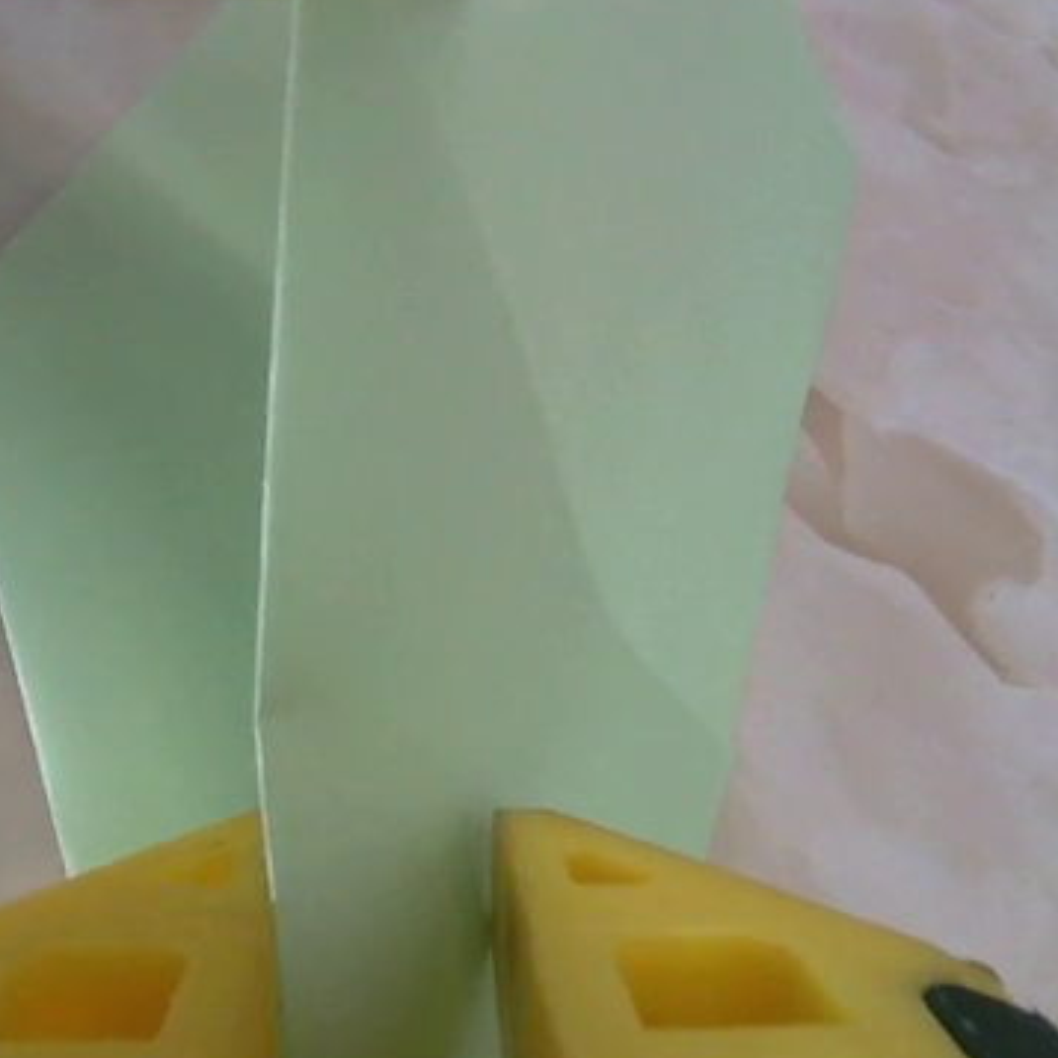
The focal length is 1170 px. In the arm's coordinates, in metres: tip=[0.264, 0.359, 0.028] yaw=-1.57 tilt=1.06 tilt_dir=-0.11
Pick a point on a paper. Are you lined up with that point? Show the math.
Paper: pixel (105, 357)
Spot straight below the gripper: (405, 868)
Gap right in the picture ≈ -0.032 m
Gap up in the picture ≈ 0.059 m
Picture right, in the arm's axes = (cos(yaw), sin(yaw)) = (cos(-1.57), sin(-1.57)) = (0.001, -1.000)
Picture up, in the arm's axes = (-sin(yaw), cos(yaw)) = (1.000, 0.001)
Move = gap right · picture right + gap up · picture up = -0.032 · (0.001, -1.000) + 0.059 · (1.000, 0.001) = (0.059, 0.032) m
Goal = tip + move = (0.264, 0.359) + (0.059, 0.032) = (0.323, 0.391) m
Distance to move = √(0.059² + 0.032²) = 0.067 m
Lined up (within 0.02 m)? 0.067 ≥ 0.02, so no
